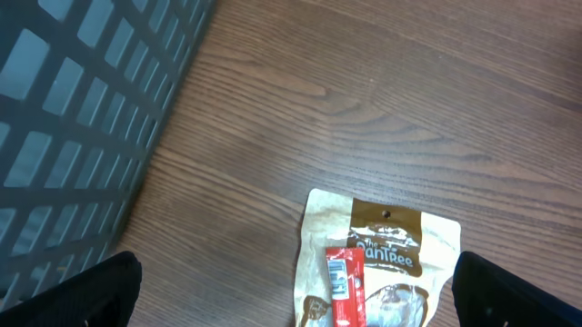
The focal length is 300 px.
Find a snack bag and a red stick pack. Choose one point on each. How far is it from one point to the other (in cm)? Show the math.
Snack bag: at (409, 240), depth ≈ 27.7 cm
Red stick pack: at (344, 258), depth ≈ 26.0 cm
Offset in the image plane ≈ 6.6 cm
Depth offset = 27.7 - 26.0 = 1.7 cm
Straight-line distance = sqrt(offset in the image plane^2 + depth offset^2) = sqrt(6.6^2 + 1.7^2) = 6.8 cm
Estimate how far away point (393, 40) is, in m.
0.320
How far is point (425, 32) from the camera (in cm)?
32.3
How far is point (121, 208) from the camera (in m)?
0.261
